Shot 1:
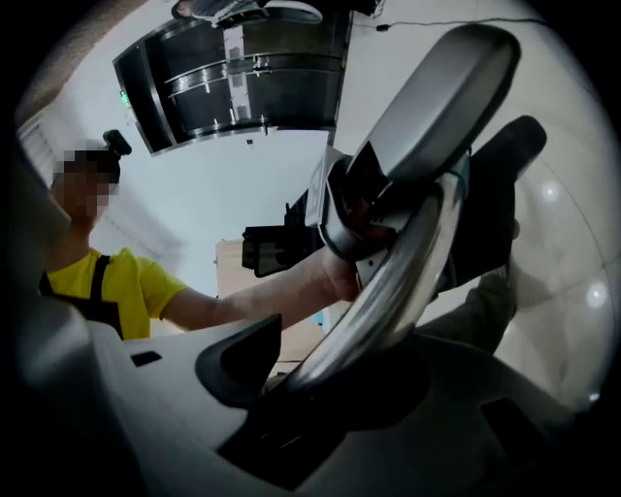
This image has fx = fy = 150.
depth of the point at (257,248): 142 cm.
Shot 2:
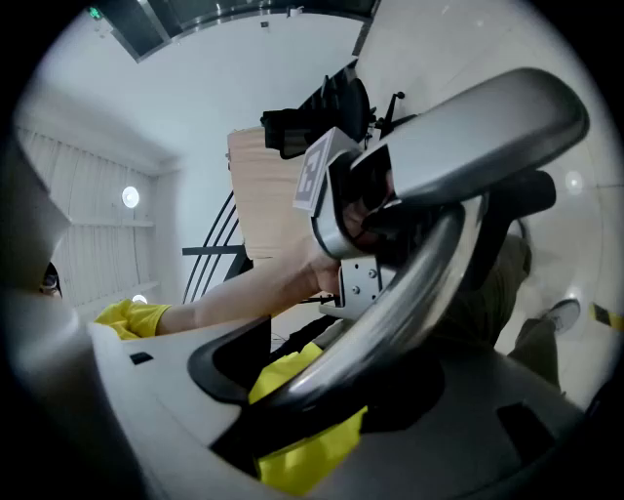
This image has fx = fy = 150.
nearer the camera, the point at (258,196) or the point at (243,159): The point at (243,159).
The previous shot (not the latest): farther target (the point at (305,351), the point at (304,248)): The point at (305,351).
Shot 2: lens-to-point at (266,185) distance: 165 cm.
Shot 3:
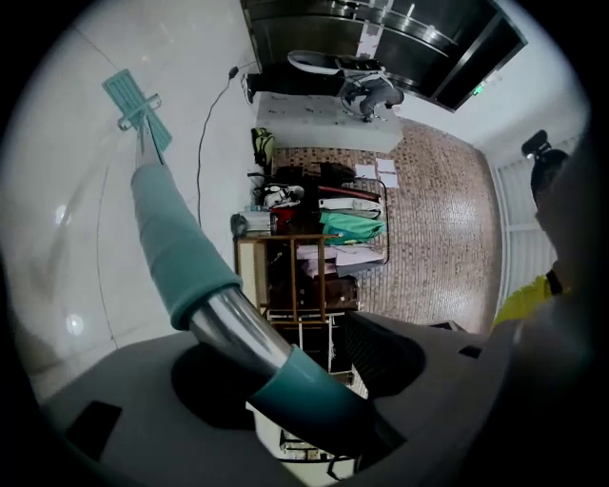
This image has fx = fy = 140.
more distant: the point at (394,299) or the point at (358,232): The point at (394,299).
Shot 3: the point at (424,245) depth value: 181 cm.
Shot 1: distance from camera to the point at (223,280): 167 cm.
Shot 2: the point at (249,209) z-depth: 180 cm.
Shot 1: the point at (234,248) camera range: 165 cm.
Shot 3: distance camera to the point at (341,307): 131 cm.
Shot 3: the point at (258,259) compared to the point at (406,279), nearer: The point at (258,259).
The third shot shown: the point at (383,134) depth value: 144 cm.
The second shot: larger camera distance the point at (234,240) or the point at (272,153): The point at (234,240).
